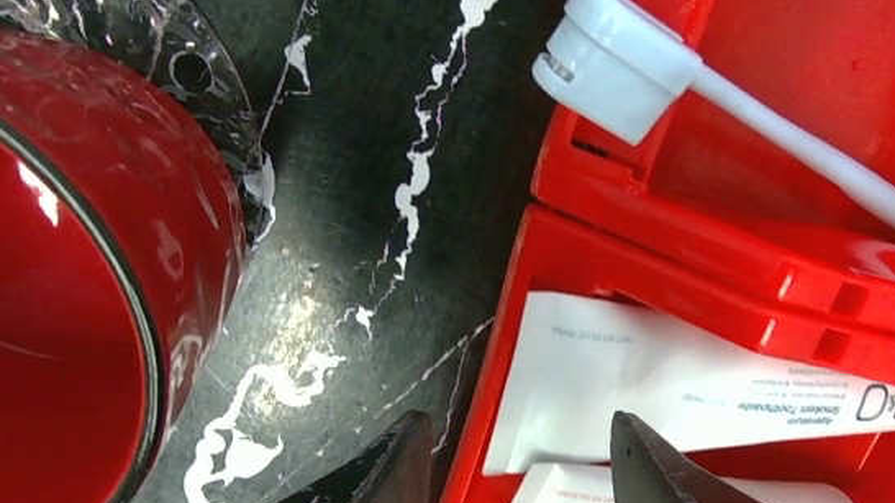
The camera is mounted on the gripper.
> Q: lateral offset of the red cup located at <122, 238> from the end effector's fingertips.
Left 0.055 m
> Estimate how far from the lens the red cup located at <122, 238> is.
0.088 m
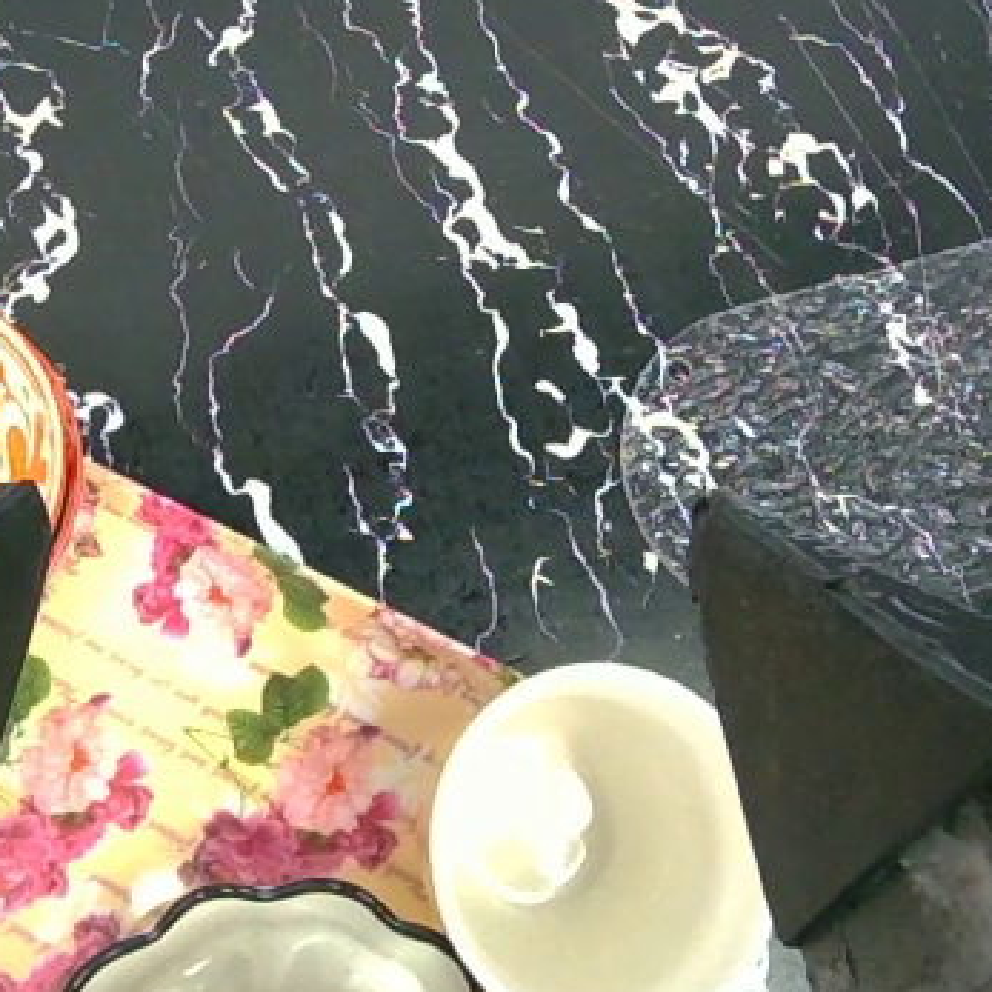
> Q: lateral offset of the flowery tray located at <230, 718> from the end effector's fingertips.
Left 0.045 m
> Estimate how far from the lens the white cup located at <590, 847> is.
0.303 m
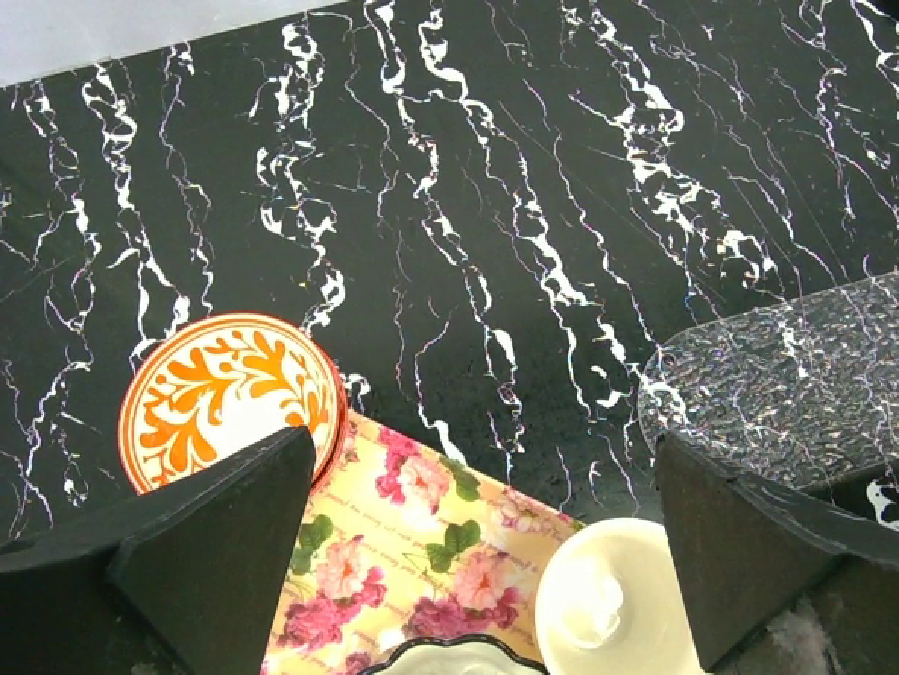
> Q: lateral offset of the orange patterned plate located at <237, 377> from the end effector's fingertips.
Left 0.148 m
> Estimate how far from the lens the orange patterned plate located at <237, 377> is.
0.351 m
